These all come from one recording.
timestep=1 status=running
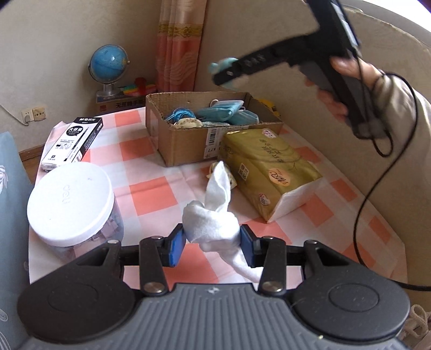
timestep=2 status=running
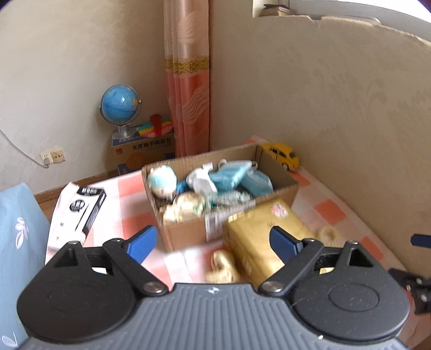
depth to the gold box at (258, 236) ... 23.1 centimeters
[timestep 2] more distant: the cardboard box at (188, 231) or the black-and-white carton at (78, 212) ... the black-and-white carton
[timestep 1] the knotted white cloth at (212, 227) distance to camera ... 12.6 centimeters
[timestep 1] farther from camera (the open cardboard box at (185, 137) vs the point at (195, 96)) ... the point at (195, 96)
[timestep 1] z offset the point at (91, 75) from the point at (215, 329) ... 76.4 centimeters
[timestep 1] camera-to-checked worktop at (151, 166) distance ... 30.3 centimeters
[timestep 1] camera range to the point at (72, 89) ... 86.9 centimeters
